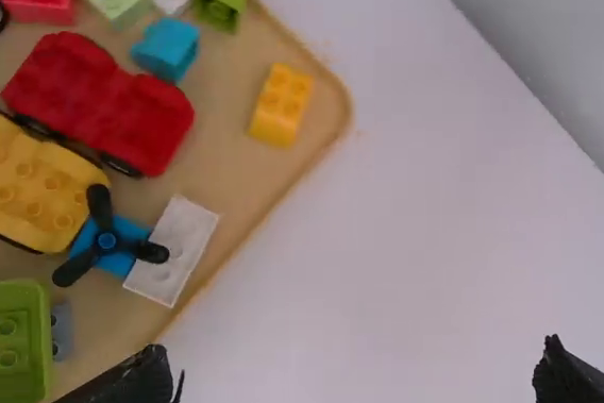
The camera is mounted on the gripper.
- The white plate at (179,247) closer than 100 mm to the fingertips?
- no
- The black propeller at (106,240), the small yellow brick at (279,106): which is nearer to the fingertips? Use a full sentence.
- Weighing the black propeller at (106,240) against the small yellow brick at (279,106), the one closer to the hand is the black propeller.
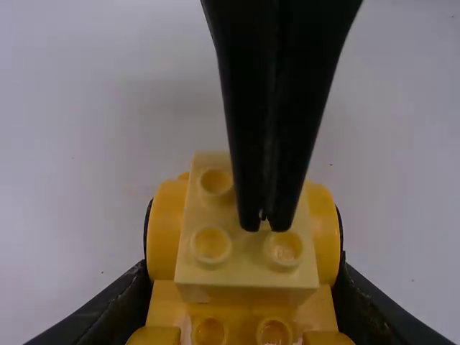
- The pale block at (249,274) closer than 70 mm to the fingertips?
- yes
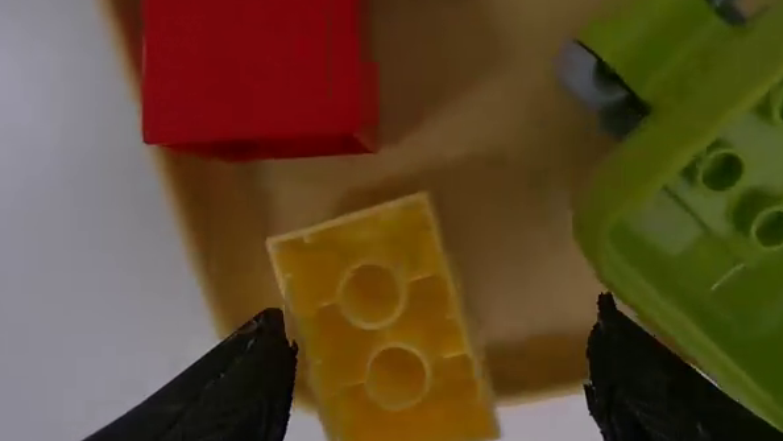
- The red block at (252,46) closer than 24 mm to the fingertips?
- no
